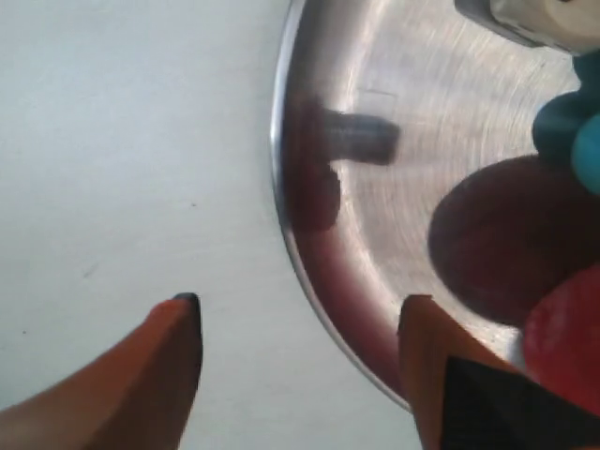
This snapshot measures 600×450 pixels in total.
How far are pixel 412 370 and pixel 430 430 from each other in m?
0.014

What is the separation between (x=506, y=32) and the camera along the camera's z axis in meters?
0.135

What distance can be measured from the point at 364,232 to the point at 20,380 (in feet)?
0.526

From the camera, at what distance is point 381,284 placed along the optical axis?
16.7 centimetres

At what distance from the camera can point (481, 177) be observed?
0.498 feet

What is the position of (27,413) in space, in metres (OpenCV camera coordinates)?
(-0.038, 0.030, 0.066)

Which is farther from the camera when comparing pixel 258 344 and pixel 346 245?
pixel 258 344

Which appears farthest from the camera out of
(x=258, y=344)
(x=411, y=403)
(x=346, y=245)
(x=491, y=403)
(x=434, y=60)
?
(x=258, y=344)

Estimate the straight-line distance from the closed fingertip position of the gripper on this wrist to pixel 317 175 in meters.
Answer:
0.051

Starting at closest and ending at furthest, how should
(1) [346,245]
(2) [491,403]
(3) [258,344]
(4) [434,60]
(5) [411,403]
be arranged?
1. (2) [491,403]
2. (5) [411,403]
3. (4) [434,60]
4. (1) [346,245]
5. (3) [258,344]

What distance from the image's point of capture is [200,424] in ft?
0.671

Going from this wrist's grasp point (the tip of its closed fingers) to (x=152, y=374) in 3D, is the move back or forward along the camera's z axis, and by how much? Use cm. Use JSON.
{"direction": "back", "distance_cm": 3.6}

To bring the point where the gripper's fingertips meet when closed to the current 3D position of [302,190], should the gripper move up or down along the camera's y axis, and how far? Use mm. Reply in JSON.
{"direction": "up", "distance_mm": 36}

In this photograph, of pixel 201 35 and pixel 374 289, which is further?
pixel 374 289

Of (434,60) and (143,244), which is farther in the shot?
(143,244)

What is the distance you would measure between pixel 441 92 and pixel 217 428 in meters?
0.167

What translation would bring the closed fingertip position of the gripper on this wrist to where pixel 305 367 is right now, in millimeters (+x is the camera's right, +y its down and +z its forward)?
(1, 35, 70)

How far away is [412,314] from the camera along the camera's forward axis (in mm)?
106

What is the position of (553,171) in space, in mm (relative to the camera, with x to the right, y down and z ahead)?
(82, -11, 150)

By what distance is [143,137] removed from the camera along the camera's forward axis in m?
0.153

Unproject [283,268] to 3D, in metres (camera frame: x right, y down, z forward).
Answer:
(-0.005, 0.024, 0.171)

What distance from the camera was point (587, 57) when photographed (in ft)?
0.445

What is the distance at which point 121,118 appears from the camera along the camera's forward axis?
151 millimetres

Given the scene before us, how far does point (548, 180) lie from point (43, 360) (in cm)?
20.5

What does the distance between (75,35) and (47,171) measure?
0.156 ft

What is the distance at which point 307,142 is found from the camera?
142 millimetres
